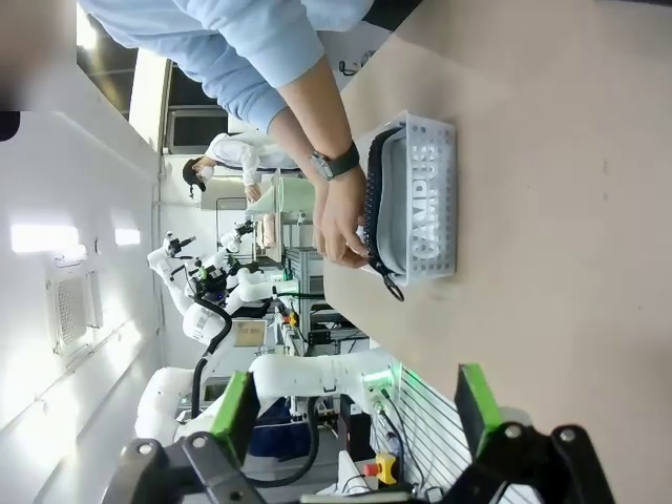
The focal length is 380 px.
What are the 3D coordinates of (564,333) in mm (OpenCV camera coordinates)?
(204, 66, 294)

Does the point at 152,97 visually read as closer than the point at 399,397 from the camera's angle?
No

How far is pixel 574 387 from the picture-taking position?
0.903 feet

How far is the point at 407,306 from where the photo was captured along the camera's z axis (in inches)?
24.30

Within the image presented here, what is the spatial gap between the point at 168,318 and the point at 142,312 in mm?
862

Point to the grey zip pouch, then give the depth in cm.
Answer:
[393, 206], 47.7 cm

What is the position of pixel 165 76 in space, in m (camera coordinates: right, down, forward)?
(-2.683, -2.876, 5.059)

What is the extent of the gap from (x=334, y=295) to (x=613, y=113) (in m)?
0.906

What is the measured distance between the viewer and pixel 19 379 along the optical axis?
1633 millimetres

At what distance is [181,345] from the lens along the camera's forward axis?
5266 mm

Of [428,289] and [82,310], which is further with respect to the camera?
[82,310]

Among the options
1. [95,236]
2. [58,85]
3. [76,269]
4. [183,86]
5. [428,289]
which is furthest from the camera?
[183,86]

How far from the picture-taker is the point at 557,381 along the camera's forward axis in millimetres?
297

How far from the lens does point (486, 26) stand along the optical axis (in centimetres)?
36.3

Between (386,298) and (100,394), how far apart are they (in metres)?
3.313

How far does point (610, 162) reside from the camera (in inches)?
9.30

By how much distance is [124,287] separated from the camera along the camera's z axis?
3.872 m

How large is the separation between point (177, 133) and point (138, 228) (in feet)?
6.833
